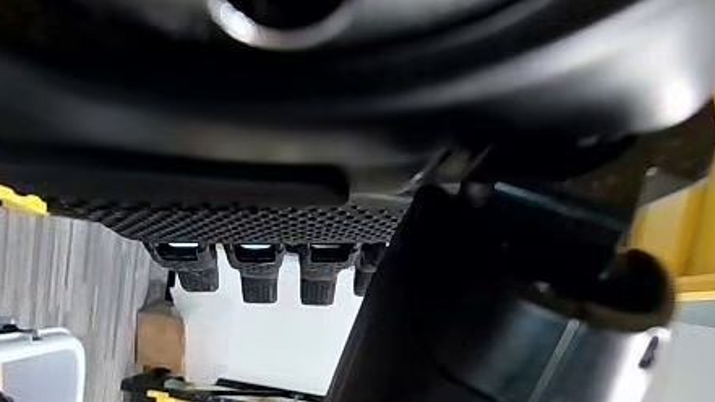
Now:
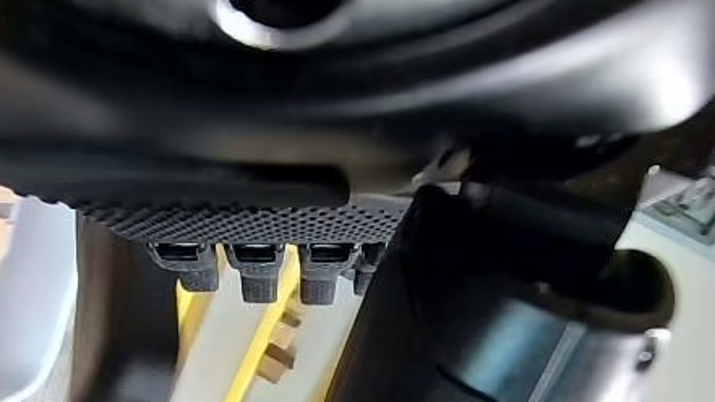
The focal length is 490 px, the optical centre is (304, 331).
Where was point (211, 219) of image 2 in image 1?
on the gripper
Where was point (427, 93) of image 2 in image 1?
on the gripper
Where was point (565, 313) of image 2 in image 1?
on the gripper
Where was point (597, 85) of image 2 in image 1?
on the gripper
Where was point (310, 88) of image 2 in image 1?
on the gripper
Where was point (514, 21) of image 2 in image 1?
on the gripper
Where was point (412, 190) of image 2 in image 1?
on the gripper
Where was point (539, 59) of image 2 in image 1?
on the gripper
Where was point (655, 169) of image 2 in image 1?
on the gripper
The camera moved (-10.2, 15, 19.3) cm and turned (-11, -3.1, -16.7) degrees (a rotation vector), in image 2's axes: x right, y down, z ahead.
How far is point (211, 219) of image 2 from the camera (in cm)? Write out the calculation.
In image 1: it moves with the camera, so can't triangulate
Depth ≈ 8.6 cm
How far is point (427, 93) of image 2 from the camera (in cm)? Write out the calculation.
In image 1: it moves with the camera, so can't triangulate
Depth ≈ 4.6 cm
